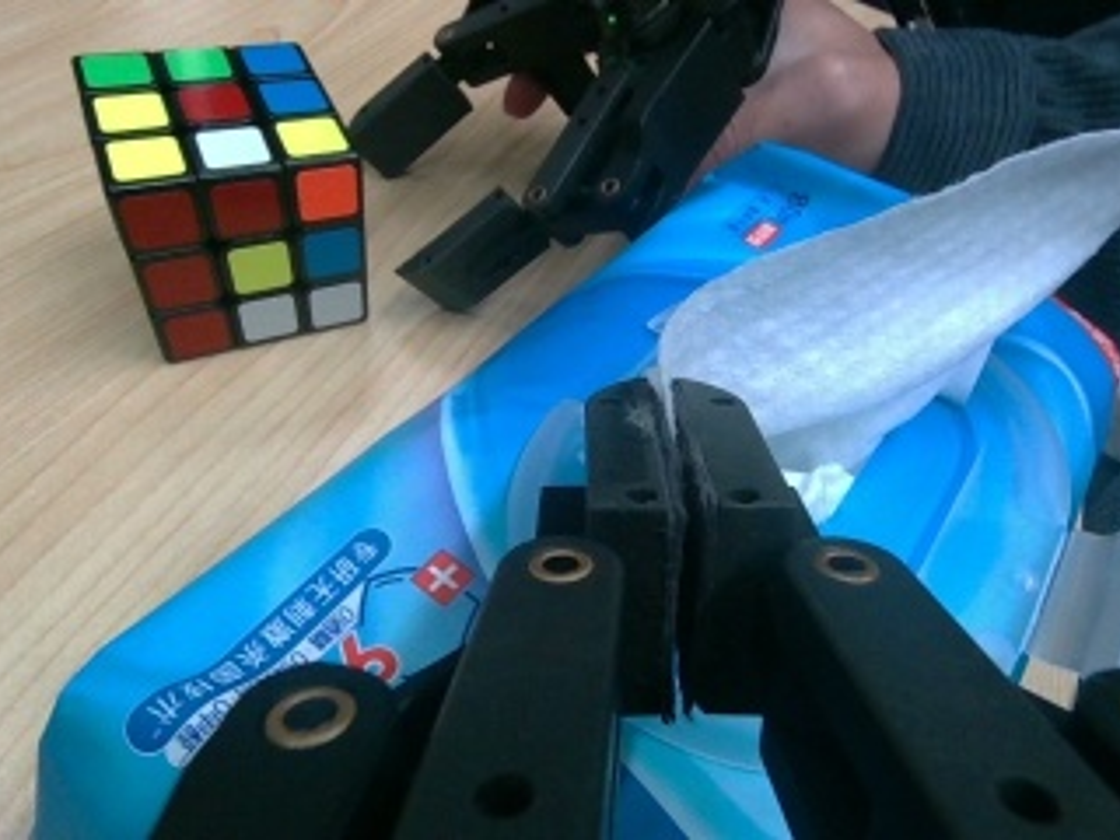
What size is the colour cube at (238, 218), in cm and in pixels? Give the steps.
Real size: about 7.6 cm
Opposite edges: (202, 51), (266, 341)
Apparent size = sqrt((266 - 202)^2 + (341 - 51)^2) = 297 px
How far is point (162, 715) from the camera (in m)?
0.093
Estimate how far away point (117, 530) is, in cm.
17.4
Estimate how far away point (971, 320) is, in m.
0.112
